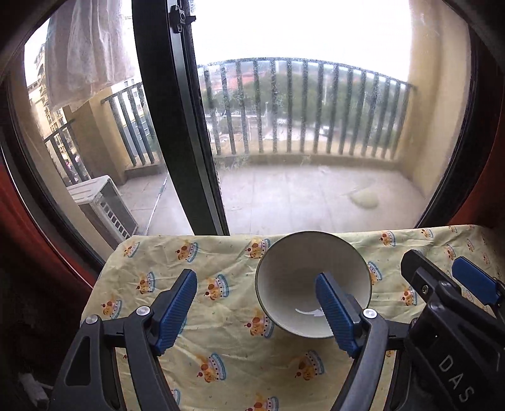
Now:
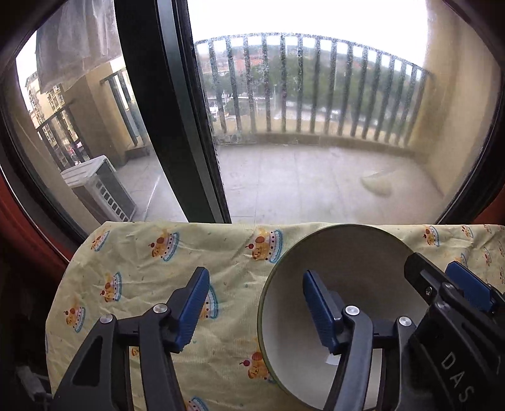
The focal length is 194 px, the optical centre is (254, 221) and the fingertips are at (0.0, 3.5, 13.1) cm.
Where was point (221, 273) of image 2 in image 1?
[229, 268]
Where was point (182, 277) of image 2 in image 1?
[202, 272]
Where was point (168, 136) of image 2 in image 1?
[177, 156]
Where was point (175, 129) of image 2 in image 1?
[183, 150]
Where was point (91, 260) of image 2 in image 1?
[125, 264]
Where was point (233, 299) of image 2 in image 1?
[239, 284]
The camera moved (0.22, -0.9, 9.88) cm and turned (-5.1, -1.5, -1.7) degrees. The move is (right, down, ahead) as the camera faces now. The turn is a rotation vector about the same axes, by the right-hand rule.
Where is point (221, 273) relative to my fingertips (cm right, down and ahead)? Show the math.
Same point in image 1: (229, 268)
Lens distortion: small
With the camera's turn undone = (229, 268) rotated by (5.1, 1.5, 1.7) degrees = (233, 249)
Shift in y = 249 − 273 = -24 px
Pixels from centre = 249 − 221 = 28 px
Depth = (focal length × move down − pixels from centre × move ahead) ÷ shift = (194 × (-0.9) − 28 × 9.88) ÷ (-24) = (-174.6 − 276.64) ÷ (-24) = -451.24 ÷ (-24) = 18.8 cm
Right of the camera ≈ -3.4 cm
Down from the camera ≈ 5.3 cm
Offset = (right, down, depth) − fingertips = (-3.4, 5.3, 18.8) − (0.0, 3.5, 13.1) = (-3.4, 1.8, 5.7) cm
Between the fingers? no
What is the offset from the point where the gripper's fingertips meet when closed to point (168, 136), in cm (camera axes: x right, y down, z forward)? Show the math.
Same point in image 1: (177, 156)
Lens distortion: too large to triangulate
Estimated depth ≈ 26.0 cm
Right of the camera ≈ -13.4 cm
Down from the camera ≈ -13.2 cm
Offset = (right, down, depth) − fingertips = (-13.4, -13.2, 26.0) − (0.0, 3.5, 13.1) = (-13.4, -16.7, 12.9) cm
Between the fingers? no
